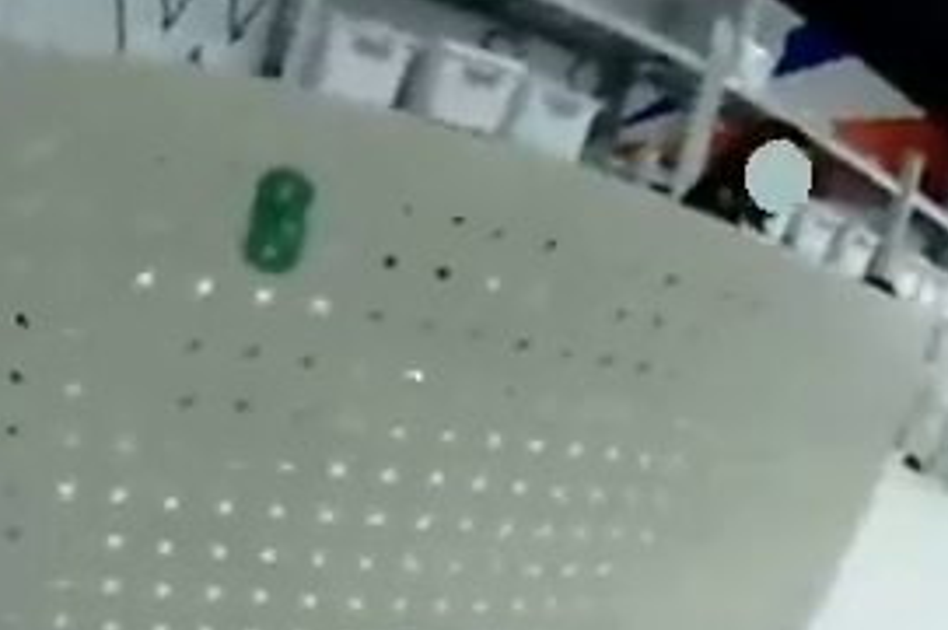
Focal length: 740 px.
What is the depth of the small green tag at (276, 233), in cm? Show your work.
True size ≈ 4.5 cm
Edge pixels: (270, 272), (287, 169)
Apparent size = √((287 − 270)² + (272 − 169)²) = 104 px
Depth = focal length × true size / apparent size = 740 × 4.5 / 104 = 32.0 cm
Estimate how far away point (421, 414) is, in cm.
36.1
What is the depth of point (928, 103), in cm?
344.5
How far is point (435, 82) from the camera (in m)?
2.10
